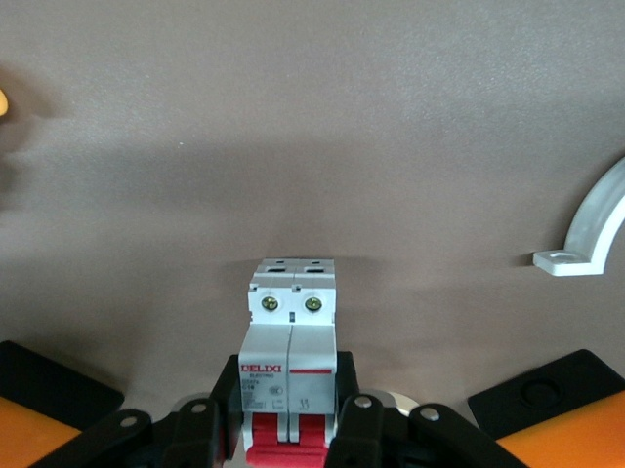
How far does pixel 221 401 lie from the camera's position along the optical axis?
4.80 inches

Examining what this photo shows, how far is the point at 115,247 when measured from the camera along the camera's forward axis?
0.640ft

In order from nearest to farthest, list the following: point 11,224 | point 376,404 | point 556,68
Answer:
point 376,404
point 556,68
point 11,224

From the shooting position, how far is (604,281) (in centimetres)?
18.9

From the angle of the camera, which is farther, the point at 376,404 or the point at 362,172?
the point at 362,172

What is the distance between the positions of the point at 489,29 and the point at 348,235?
4.30 inches

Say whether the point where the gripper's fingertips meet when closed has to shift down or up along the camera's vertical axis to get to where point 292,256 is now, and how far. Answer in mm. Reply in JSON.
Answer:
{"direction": "up", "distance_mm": 49}

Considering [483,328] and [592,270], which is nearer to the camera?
[592,270]

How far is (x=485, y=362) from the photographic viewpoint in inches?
8.06

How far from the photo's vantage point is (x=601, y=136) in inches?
6.69

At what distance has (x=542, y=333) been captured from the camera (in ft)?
0.65

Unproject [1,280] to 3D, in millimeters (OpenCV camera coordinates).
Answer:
(-170, 24, 203)

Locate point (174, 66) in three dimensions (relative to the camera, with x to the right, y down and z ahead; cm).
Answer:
(-6.3, -7.6, 16.9)

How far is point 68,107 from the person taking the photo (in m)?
0.18

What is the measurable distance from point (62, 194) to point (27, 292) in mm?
63

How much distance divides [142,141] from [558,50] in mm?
191

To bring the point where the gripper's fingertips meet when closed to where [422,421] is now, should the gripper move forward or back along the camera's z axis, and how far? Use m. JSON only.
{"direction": "back", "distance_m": 0.059}

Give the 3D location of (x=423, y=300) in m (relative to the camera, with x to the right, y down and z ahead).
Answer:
(0.056, 0.034, 0.196)

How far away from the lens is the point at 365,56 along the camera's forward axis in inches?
6.49

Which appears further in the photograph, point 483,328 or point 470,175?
point 483,328

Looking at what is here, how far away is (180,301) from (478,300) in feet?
0.52

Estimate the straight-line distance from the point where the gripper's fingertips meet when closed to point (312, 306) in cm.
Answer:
3.4

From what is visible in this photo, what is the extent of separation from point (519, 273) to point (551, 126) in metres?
0.07

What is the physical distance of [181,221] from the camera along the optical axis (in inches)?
7.47

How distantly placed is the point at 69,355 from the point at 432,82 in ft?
0.79

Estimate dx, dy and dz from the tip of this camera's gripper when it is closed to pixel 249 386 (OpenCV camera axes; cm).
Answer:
(-1.3, -0.4, -2.6)

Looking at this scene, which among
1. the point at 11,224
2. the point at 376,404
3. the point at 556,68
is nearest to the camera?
the point at 376,404
